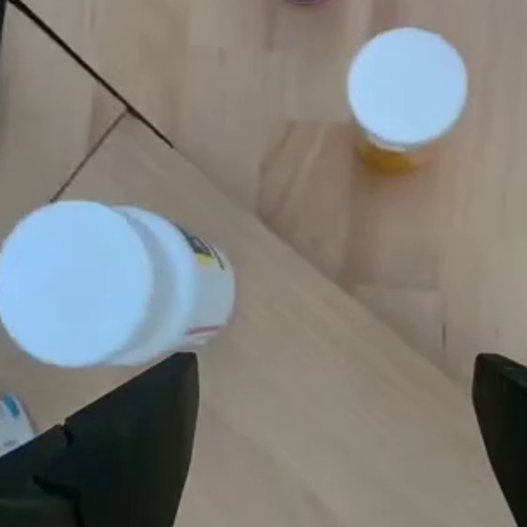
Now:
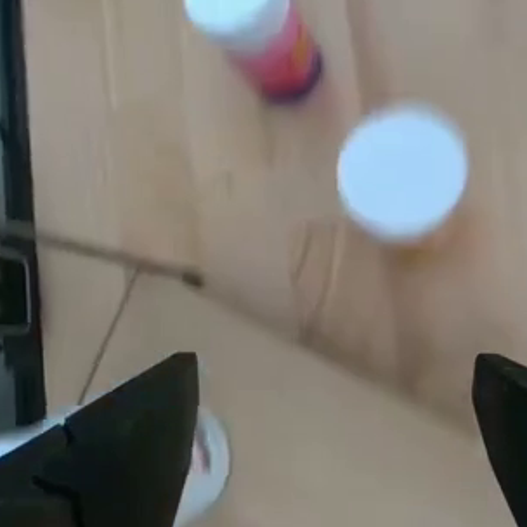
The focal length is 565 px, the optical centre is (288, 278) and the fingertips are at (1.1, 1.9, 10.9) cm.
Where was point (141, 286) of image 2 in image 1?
[124, 124]
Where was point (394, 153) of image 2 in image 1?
[407, 68]
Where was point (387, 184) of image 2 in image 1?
[393, 95]
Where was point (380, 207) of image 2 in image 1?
[380, 116]
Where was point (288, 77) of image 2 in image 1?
out of view
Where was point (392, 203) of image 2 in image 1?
[392, 115]
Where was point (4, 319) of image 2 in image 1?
out of view
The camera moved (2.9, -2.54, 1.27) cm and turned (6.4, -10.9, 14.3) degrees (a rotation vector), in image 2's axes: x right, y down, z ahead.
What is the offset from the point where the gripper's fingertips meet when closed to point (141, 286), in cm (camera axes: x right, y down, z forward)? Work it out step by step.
In image 1: (124, 124)
Lens distortion: small
With the camera's turn undone = (124, 124) rotated by (-6.4, 10.9, -14.3) degrees = (214, 224)
Disparity in x = 214 - 141 = 73 px
Pixels from centre = 214 - 288 = -74 px
Depth = (focal length · move right - pixels from centre · move ahead) / disparity = (565 · 2.9 - (-74) · 1.27) / 73 = (1638.5 - (-93.98)) / 73 = 1732.48 / 73 = 23.7 cm
Right of the camera = (x - centre x) · depth / focal length = (141 - 288) · 23.7 / 565 = -6.2 cm
Down from the camera = (y - centre y) · depth / focal length = (286 - 278) · 23.7 / 565 = 0.3 cm
Offset = (right, down, depth) - fingertips = (-6.2, 0.3, 23.7) - (1.1, 1.9, 10.9) = (-7.3, -1.6, 12.8) cm
Between the fingers? no
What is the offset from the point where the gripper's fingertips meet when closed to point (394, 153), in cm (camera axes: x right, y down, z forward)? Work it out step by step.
In image 1: (407, 68)
Lens distortion: small
With the camera's turn undone = (407, 68) rotated by (-6.4, 10.9, -14.3) degrees = (467, 92)
Disparity in x = 467 - 394 = 73 px
Pixels from centre = 467 - 288 = 179 px
Depth = (focal length · move right - pixels from centre · move ahead) / disparity = (565 · 2.9 - 179 · 1.27) / 73 = (1638.5 - 227.33) / 73 = 1411.17 / 73 = 19.3 cm
Right of the camera = (x - centre x) · depth / focal length = (394 - 288) · 19.3 / 565 = 3.6 cm
Down from the camera = (y - centre y) · depth / focal length = (153 - 278) · 19.3 / 565 = -4.3 cm
Offset = (right, down, depth) - fingertips = (3.6, -4.3, 19.3) - (1.1, 1.9, 10.9) = (2.5, -6.2, 8.4) cm
Between the fingers? no
